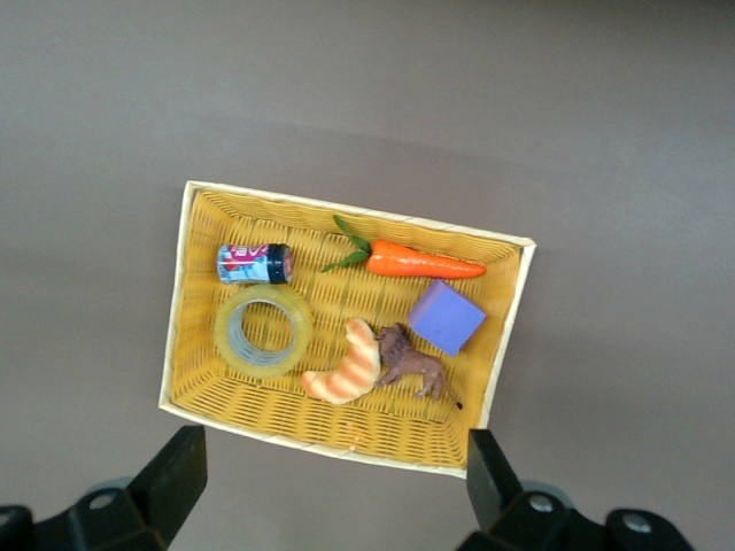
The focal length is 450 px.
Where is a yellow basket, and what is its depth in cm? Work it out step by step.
Location: (388, 427)
Edges: (173, 301), (502, 360)
Span in the image = sqrt((502 - 173)^2 + (360 - 301)^2) = 334 px
Actual span ≈ 38.4 cm
Distance = focal length * actual span / span in the image = 450 * 38.4 / 334 = 51.7 cm
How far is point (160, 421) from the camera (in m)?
0.604
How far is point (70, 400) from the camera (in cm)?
60.5
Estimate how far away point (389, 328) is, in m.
0.546
